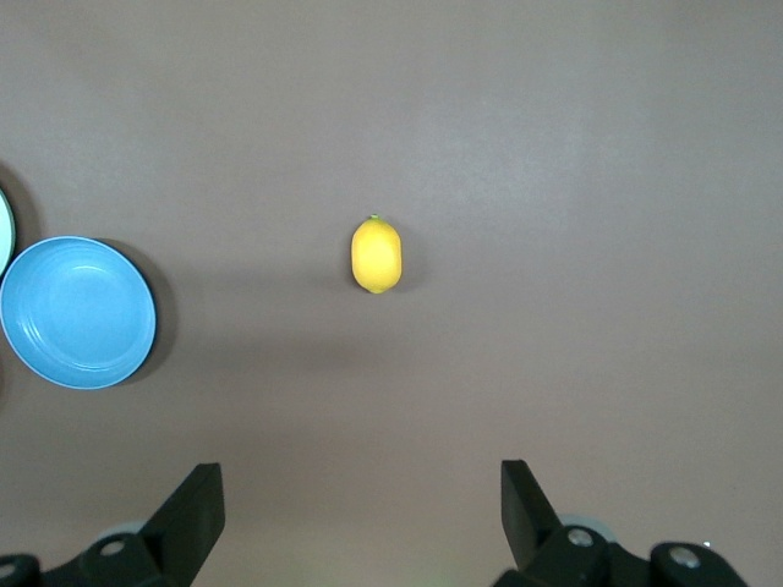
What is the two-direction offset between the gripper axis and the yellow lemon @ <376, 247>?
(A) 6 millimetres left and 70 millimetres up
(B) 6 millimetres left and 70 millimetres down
A

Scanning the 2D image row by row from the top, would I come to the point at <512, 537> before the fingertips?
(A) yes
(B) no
B

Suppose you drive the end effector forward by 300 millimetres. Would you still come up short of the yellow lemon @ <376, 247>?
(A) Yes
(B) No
A

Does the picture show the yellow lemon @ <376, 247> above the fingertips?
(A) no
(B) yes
B

